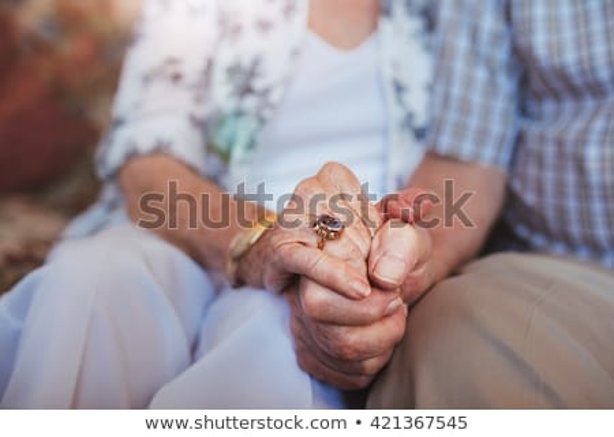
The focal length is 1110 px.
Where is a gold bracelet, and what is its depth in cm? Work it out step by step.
Pixel: (246, 245)
Edge pixels: (227, 276), (268, 212)
Apparent size = √((268 − 227)² + (276 − 212)²) = 76 px
True size ≈ 6.0 cm
Distance from the camera = focal length × true size / apparent size = 1110 × 6.0 / 76 = 87.6 cm
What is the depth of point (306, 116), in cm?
89.4
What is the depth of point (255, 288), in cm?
88.2
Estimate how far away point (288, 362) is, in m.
0.856
